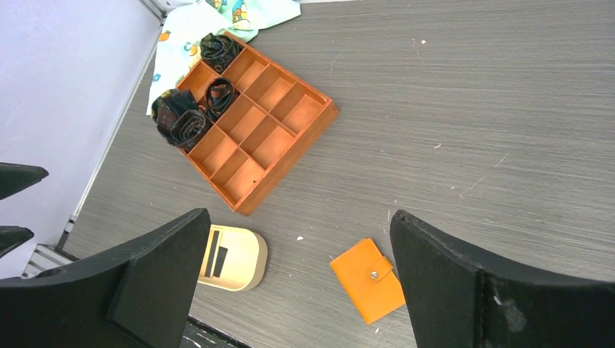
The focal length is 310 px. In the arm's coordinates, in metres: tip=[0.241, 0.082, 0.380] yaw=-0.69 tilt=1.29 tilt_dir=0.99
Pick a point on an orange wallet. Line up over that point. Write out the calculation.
Orange wallet: pixel (362, 267)
Spot straight below the gripper: (386, 277)
Gap right in the image: about -0.033 m
Gap up in the image: about 0.015 m
Image right, in the arm's axes = (cos(yaw), sin(yaw)) = (cos(-0.69), sin(-0.69)) = (0.771, -0.637)
Image up, in the arm's axes = (-sin(yaw), cos(yaw)) = (0.637, 0.771)
Move = gap right * image right + gap up * image up = -0.033 * (0.771, -0.637) + 0.015 * (0.637, 0.771) = (-0.016, 0.033) m
Goal = tip + move = (0.241, 0.082) + (-0.016, 0.033) = (0.225, 0.115) m
Length of the move = sqrt((-0.016)^2 + 0.033^2) = 0.037 m
Lined up before the move (within 0.02 m)? 0.037 >= 0.02, so no
